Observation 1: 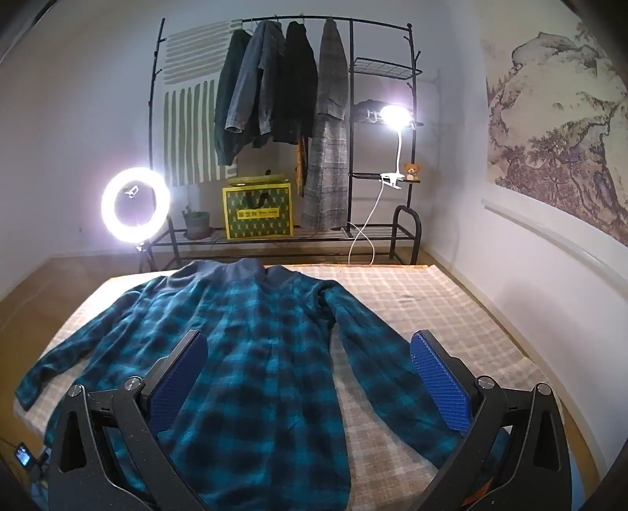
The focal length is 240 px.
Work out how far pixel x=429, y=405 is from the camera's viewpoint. About 24.1 cm.
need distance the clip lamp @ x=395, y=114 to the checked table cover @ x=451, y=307 About 68.4 cm.
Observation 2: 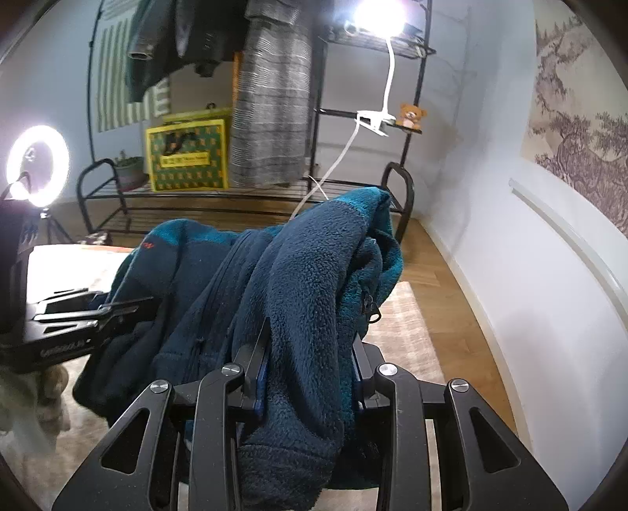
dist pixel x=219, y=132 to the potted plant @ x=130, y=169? About 45.7 cm.
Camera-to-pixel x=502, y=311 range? About 56.7 cm.
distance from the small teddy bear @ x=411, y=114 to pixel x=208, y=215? About 88.4 cm.
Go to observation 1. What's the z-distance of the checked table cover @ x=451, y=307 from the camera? About 48.2 cm.
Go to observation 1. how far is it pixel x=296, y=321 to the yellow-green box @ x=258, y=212 About 69.7 cm.
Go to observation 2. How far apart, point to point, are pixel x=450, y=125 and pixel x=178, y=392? About 126.9 cm.
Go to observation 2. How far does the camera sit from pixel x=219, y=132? About 61.1 cm.
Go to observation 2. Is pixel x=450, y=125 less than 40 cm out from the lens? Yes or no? No.
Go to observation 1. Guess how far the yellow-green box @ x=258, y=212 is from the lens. About 100.4 cm.
